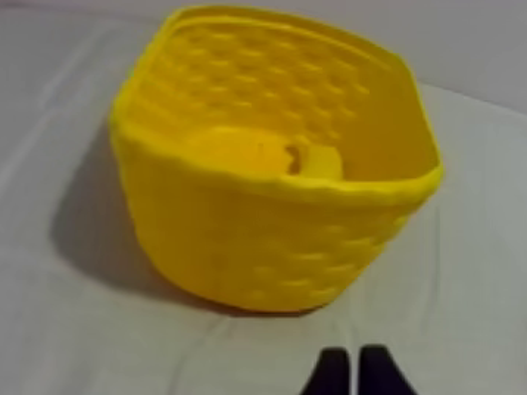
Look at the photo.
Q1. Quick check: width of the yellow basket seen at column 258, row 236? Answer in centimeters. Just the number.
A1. 17.9

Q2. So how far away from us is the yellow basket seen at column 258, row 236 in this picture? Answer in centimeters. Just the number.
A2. 30.1

